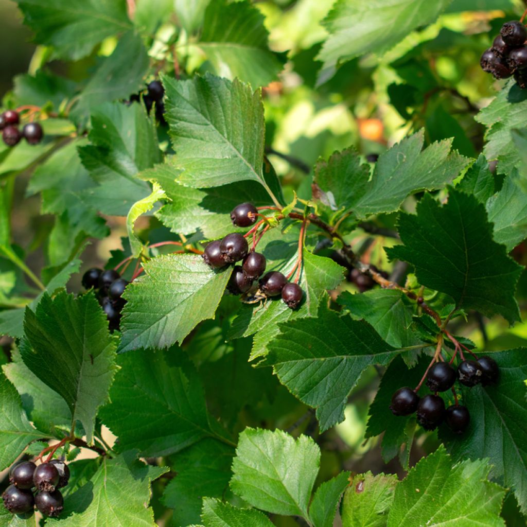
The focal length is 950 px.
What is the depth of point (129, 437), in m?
0.347
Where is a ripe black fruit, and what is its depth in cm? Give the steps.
Position in the image: (431, 411)
Edge pixels: (427, 429), (434, 395)
Span in the image = sqrt((434 - 427)**2 + (429 - 395)**2) = 35 px
Physical span ~ 1.1 cm
Depth = focal length * physical span / span in the image = 950 * 1.1 / 35 = 29.9 cm
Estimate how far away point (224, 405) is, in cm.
40.7
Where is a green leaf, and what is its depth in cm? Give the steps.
Position in the image: (71, 353)
Edge pixels: (55, 297), (91, 440)
Span in the image = sqrt((91 - 55)**2 + (440 - 297)**2) = 147 px
Physical span ~ 4.9 cm
Depth = focal length * physical span / span in the image = 950 * 4.9 / 147 = 31.7 cm
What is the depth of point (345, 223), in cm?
34.8
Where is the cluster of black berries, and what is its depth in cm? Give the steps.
Position in the image: (249, 262)
Edge pixels: (226, 235), (291, 308)
Span in the image = sqrt((291 - 226)**2 + (308 - 235)**2) = 98 px
Physical span ~ 3.2 cm
Depth = focal length * physical span / span in the image = 950 * 3.2 / 98 = 31.0 cm
